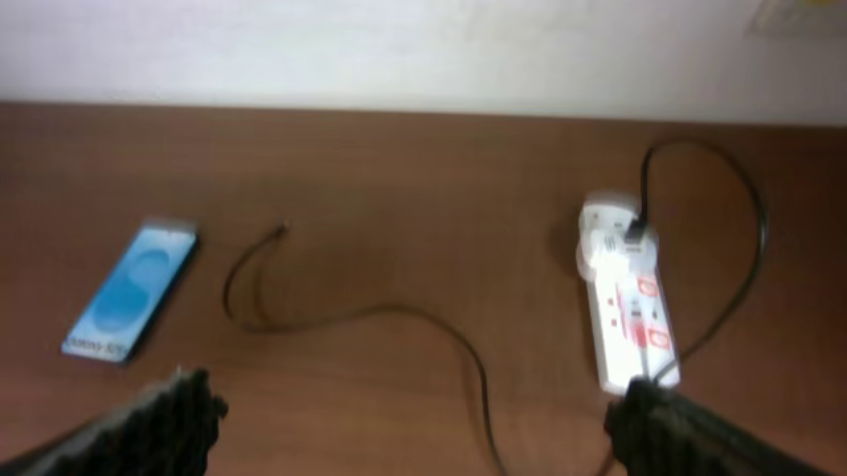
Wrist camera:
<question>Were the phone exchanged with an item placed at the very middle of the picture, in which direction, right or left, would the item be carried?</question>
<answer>Left.</answer>
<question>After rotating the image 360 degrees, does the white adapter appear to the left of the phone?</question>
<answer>No.</answer>
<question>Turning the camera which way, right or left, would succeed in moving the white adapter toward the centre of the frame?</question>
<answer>Right.</answer>
